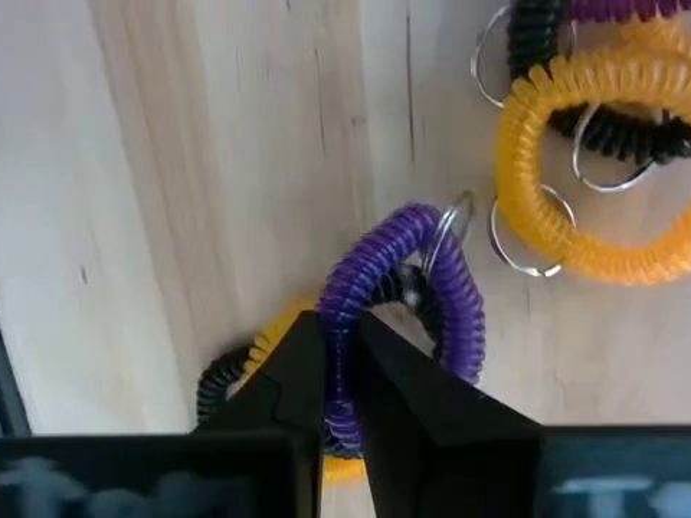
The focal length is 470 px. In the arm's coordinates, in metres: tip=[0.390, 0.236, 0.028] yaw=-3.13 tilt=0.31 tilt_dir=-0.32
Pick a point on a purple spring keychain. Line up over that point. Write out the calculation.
Purple spring keychain: pixel (412, 230)
Going straight down, the gripper lands at: (365, 296)
Offset right in the image ≈ 0.013 m
Offset up in the image ≈ 0.023 m
Image right, in the arm's axes = (cos(yaw), sin(yaw)) = (cos(-3.13), sin(-3.13)) = (-1.000, -0.012)
Image up, in the arm's axes = (-sin(yaw), cos(yaw)) = (0.012, -1.000)
Move = offset right * image right + offset up * image up = 0.013 * (-1.000, -0.012) + 0.023 * (0.012, -1.000) = (-0.013, -0.023) m
New position = tip + move = (0.390, 0.236) + (-0.013, -0.023) = (0.377, 0.213) m
Distance to move = sqrt((-0.013)^2 + (-0.023)^2) = 0.026 m
Already lined up (within 0.02 m)? 0.026 >= 0.02, so no
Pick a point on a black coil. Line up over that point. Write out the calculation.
Black coil: pixel (624, 137)
Going straight down, the gripper lands at: (365, 296)
Offset right in the image ≈ 0.057 m
Offset up in the image ≈ 0.044 m
Image right, in the arm's axes = (cos(yaw), sin(yaw)) = (cos(-3.13), sin(-3.13)) = (-1.000, -0.012)
Image up, in the arm's axes = (-sin(yaw), cos(yaw)) = (0.012, -1.000)
Move = offset right * image right + offset up * image up = 0.057 * (-1.000, -0.012) + 0.044 * (0.012, -1.000) = (-0.056, -0.045) m
New position = tip + move = (0.390, 0.236) + (-0.056, -0.045) = (0.334, 0.191) m
Distance to move = sqrt((-0.056)^2 + (-0.045)^2) = 0.072 m
Already lined up (within 0.02 m)? 0.072 >= 0.02, so no
